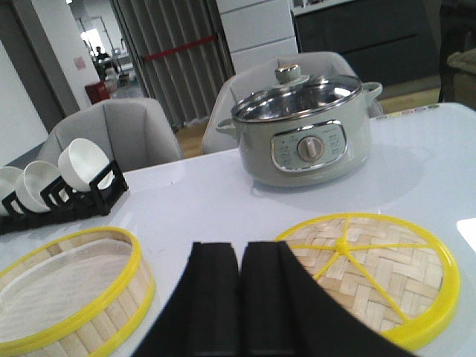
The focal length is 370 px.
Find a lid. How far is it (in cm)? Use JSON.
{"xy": [300, 100], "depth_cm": 62.3}
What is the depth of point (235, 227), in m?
0.586
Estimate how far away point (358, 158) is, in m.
0.610
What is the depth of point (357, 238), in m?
0.425
